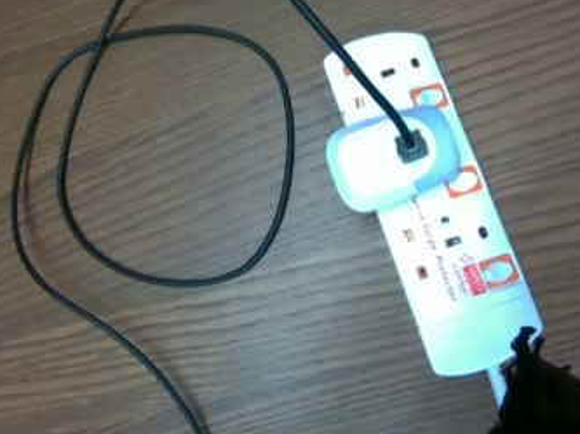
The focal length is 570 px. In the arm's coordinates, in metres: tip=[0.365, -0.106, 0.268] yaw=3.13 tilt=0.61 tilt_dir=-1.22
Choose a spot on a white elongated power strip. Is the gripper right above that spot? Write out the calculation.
White elongated power strip: at (455, 258)
Going straight down, the gripper lands at: (342, 291)
Gap right in the image ~ 0.066 m
Gap up in the image ~ 0.021 m
Image right, in the arm's axes = (cos(yaw), sin(yaw)) = (cos(3.13), sin(3.13)) = (-1.000, 0.012)
Image up, in the arm's axes = (-sin(yaw), cos(yaw)) = (-0.012, -1.000)
Move = gap right * image right + gap up * image up = 0.066 * (-1.000, 0.012) + 0.021 * (-0.012, -1.000) = (-0.066, -0.020) m
Target = tip + move = (0.365, -0.106) + (-0.066, -0.020) = (0.299, -0.126) m
Length of the move = sqrt((-0.066)**2 + (-0.020)**2) = 0.069 m
Lined up (within 0.02 m)? 0.069 >= 0.02, so no
